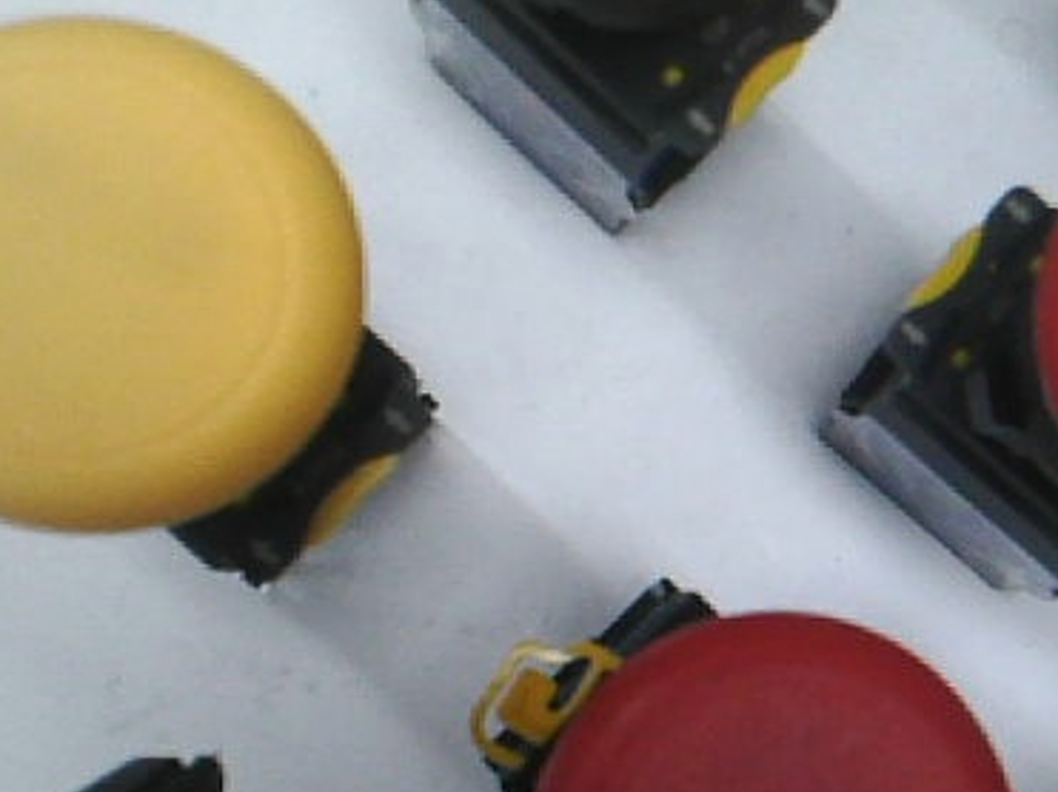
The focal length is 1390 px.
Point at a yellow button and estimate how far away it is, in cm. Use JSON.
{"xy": [86, 254], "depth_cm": 9.9}
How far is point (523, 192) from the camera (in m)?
0.180
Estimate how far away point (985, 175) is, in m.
0.190
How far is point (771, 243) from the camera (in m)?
0.184
